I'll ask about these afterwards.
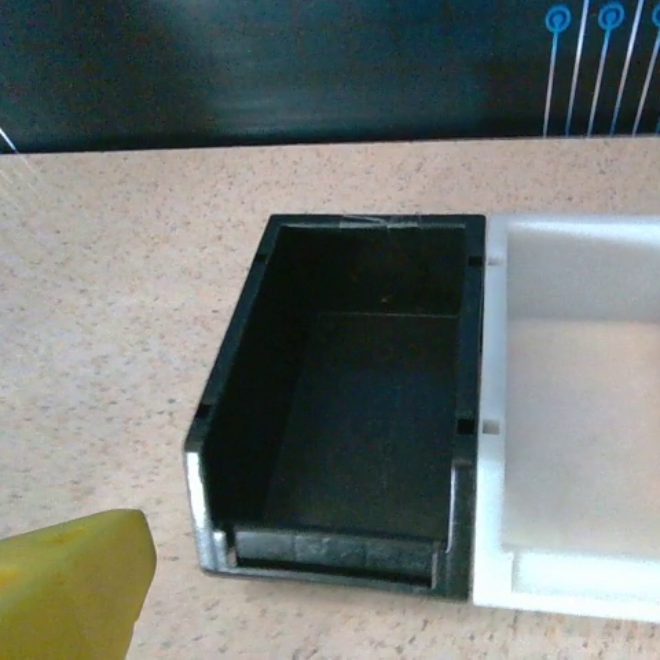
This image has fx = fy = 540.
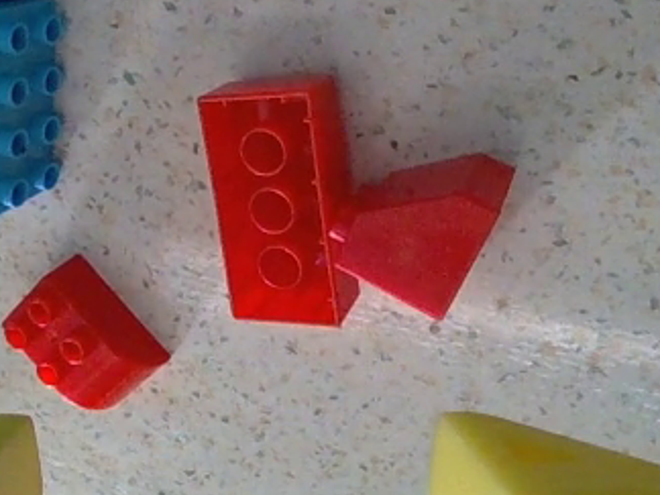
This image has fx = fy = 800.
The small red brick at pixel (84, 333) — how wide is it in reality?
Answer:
46 mm.
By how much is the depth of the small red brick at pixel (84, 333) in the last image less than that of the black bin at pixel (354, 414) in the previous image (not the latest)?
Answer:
53 mm.
